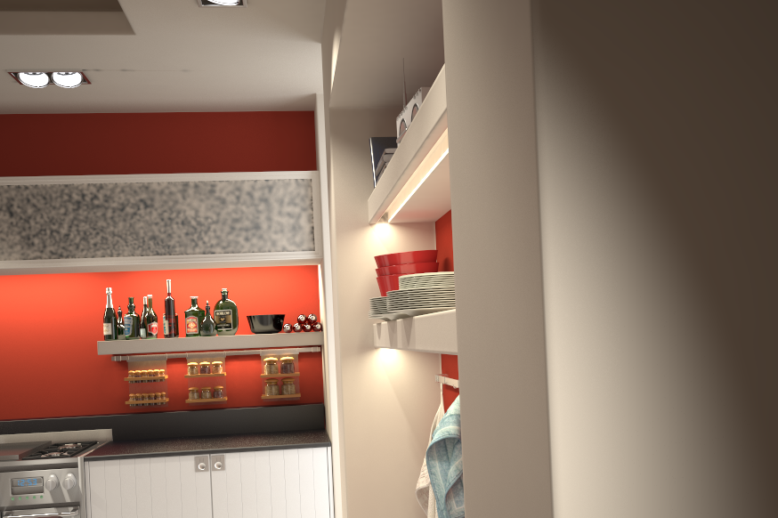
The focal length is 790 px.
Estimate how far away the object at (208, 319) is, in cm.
493.6
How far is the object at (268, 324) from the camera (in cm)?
512.2
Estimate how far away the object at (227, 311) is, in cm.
508.3
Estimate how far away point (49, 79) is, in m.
3.974
